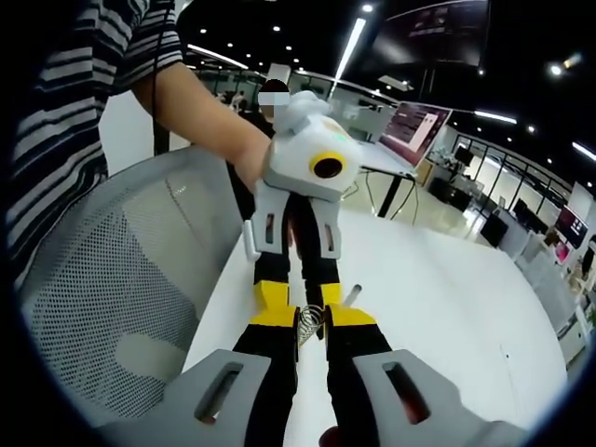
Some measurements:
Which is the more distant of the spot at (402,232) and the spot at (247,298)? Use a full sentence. For the spot at (402,232) versus the spot at (247,298), the deeper object is the spot at (402,232).
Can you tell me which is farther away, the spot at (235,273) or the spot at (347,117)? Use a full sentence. Of the spot at (235,273) and the spot at (347,117), the one sitting further away is the spot at (347,117).
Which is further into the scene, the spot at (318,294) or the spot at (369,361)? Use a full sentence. Of the spot at (318,294) and the spot at (369,361), the one farther from the camera is the spot at (318,294).
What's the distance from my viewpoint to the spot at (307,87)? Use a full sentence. As far as I can tell, the spot at (307,87) is 4513 millimeters from the camera.
